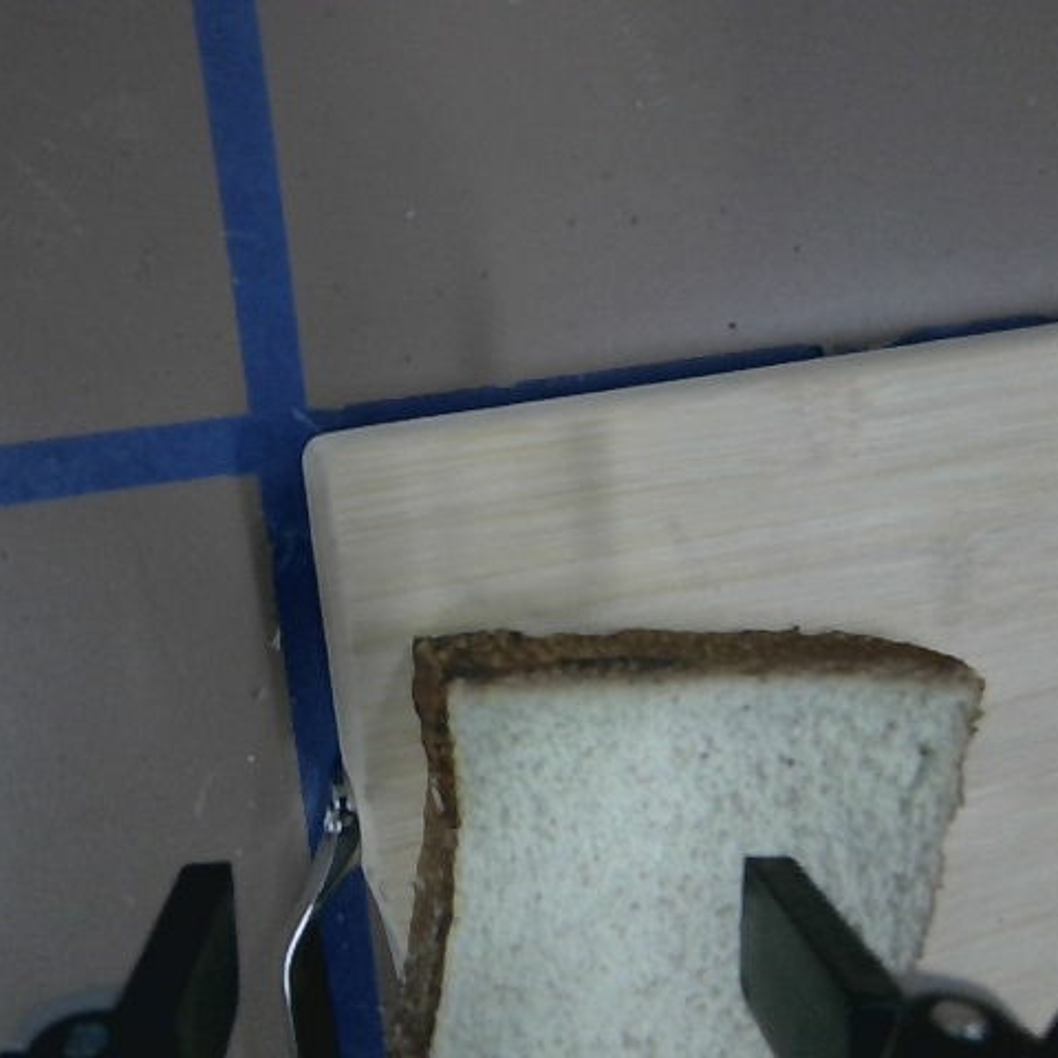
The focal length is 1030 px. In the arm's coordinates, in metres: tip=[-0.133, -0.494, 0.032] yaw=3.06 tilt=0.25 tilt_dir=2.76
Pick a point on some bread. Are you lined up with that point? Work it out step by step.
Bread: pixel (611, 770)
Spot straight below the gripper: (458, 856)
Error right in the image ~ 0.028 m
Error up in the image ~ 0.012 m
Image right, in the arm's axes = (cos(yaw), sin(yaw)) = (cos(3.06), sin(3.06)) = (-0.997, 0.082)
Image up, in the arm's axes = (-sin(yaw), cos(yaw)) = (-0.082, -0.997)
Move = error right * image right + error up * image up = 0.028 * (-0.997, 0.082) + 0.012 * (-0.082, -0.997) = (-0.029, -0.010) m
Target = tip + move = (-0.133, -0.494) + (-0.029, -0.010) = (-0.162, -0.504) m
Distance to move = sqrt((-0.029)**2 + (-0.010)**2) = 0.031 m
Lined up (within 0.02 m)? 0.031 >= 0.02, so no
